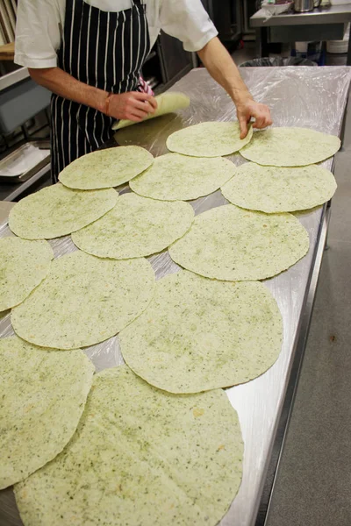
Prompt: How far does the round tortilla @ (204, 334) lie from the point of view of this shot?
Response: 92.2cm

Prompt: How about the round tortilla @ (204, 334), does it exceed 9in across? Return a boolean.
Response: true

